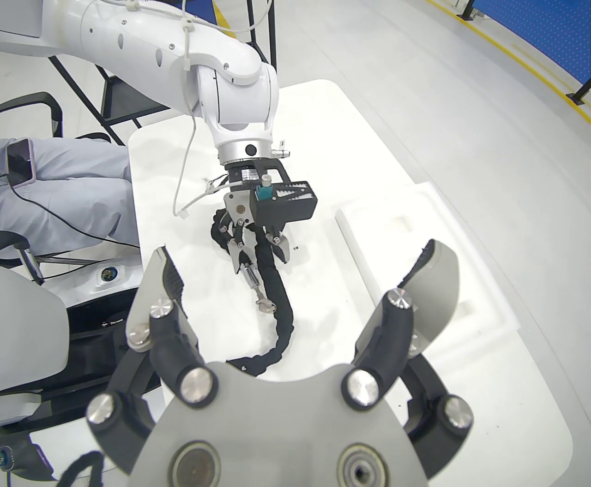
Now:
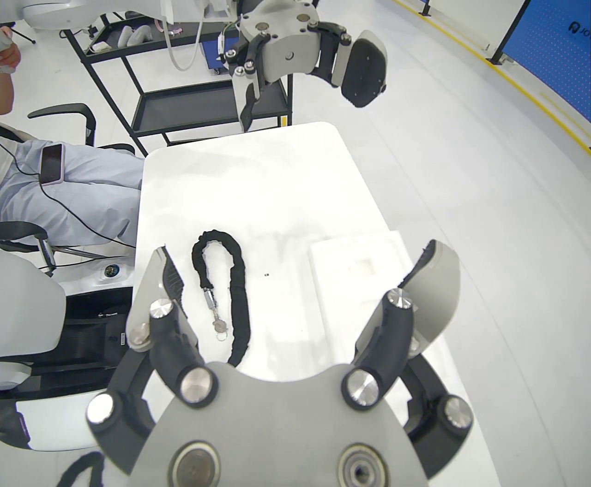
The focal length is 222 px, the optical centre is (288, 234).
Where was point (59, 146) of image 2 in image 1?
[25, 142]
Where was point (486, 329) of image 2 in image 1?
[495, 280]
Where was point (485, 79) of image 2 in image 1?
[457, 34]
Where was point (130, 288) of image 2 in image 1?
[134, 289]
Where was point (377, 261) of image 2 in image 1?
[413, 216]
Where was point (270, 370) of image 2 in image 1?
[322, 347]
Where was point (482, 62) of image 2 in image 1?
[453, 18]
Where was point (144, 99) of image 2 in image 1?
[110, 84]
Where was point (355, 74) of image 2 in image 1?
moved
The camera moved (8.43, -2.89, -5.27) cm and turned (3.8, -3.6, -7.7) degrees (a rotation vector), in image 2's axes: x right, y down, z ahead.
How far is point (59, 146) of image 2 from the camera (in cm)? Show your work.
In image 1: (25, 142)
Lens distortion: too large to triangulate
Estimated depth ~ 69.2 cm
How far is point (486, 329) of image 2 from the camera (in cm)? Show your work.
In image 1: (495, 280)
Lens distortion: too large to triangulate
Estimated depth ~ 97.9 cm
